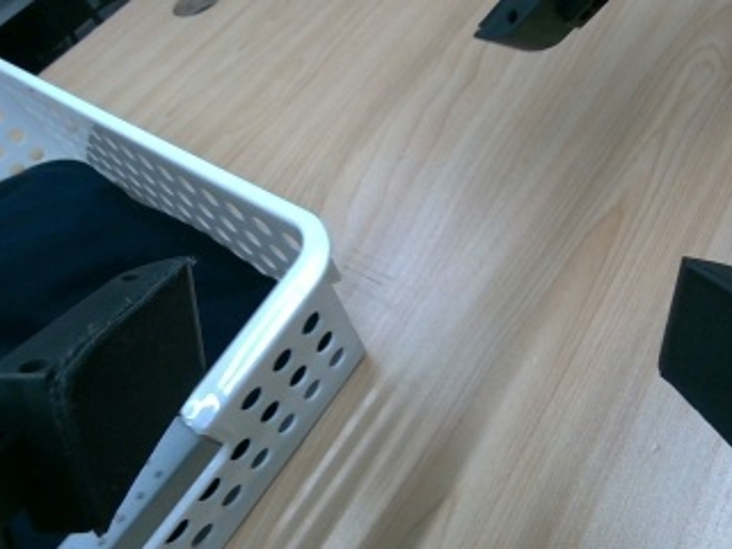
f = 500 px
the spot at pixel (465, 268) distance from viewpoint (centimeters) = 22
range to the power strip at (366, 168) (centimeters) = Power strip not found.
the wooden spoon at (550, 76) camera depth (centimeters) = No wooden spoon in view.
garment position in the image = (8, 245)
